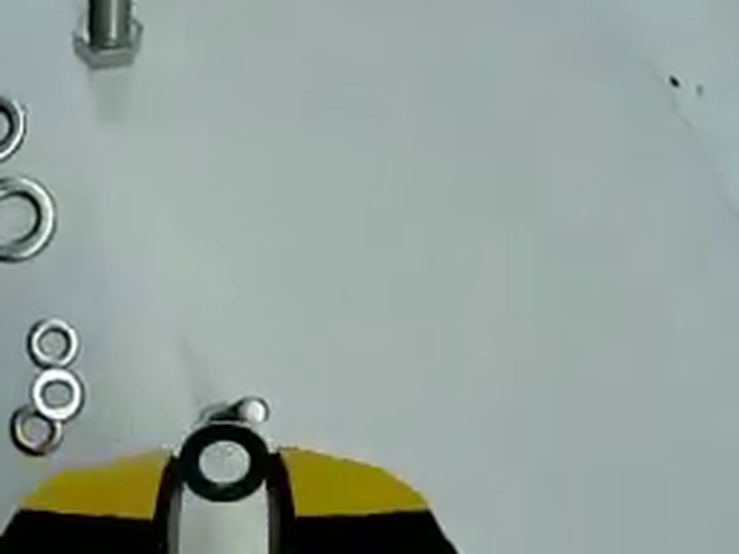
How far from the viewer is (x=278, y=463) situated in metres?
0.108

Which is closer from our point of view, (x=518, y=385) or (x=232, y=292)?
(x=232, y=292)

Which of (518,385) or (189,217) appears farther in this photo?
(518,385)

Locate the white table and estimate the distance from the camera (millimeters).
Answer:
[477, 79], 323 millimeters

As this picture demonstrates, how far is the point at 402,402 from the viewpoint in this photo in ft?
0.804

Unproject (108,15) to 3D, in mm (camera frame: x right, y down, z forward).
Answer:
(-105, -109, 219)

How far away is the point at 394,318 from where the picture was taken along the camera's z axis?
0.255 meters

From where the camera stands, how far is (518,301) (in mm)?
282

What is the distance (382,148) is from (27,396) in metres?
0.188

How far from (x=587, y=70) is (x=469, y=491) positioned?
0.267 metres

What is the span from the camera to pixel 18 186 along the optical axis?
0.212 meters

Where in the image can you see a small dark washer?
(226, 465)

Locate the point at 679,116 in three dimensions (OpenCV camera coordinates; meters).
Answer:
(0.232, -0.102, 0.392)

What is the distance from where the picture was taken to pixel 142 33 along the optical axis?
10.09 inches

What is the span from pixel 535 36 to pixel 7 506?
0.375m

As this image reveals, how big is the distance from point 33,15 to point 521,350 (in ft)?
0.917

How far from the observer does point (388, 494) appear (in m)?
0.097

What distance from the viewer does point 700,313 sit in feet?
1.091

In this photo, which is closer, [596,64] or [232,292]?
[232,292]
